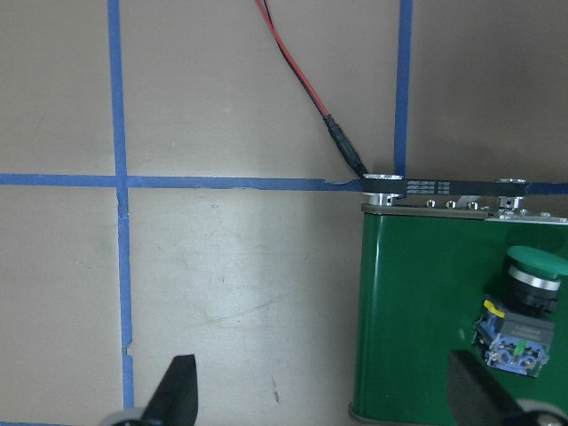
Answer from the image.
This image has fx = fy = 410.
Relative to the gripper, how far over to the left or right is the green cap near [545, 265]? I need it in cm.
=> Roughly 16.0 centimeters right for the green cap near [545, 265].
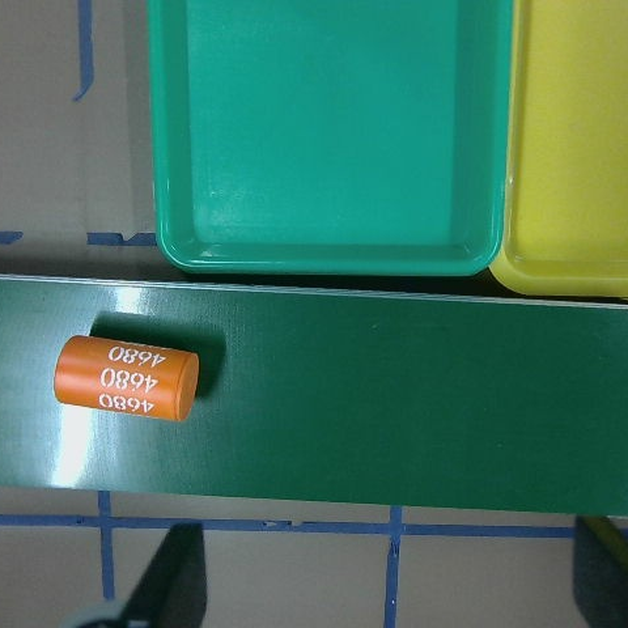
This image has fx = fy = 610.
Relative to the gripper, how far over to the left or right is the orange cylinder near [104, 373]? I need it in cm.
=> Roughly 16.5 centimeters left for the orange cylinder near [104, 373].
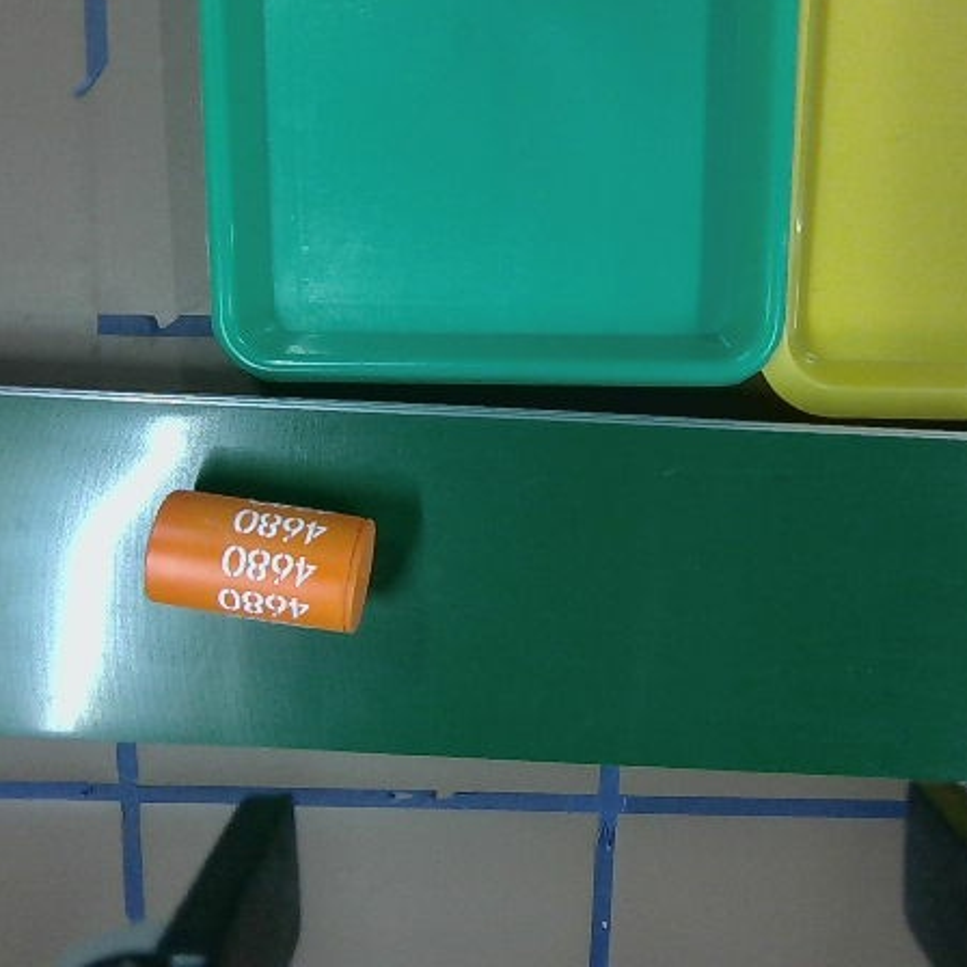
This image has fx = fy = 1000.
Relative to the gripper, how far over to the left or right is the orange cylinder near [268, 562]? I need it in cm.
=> Roughly 11.0 centimeters left for the orange cylinder near [268, 562].
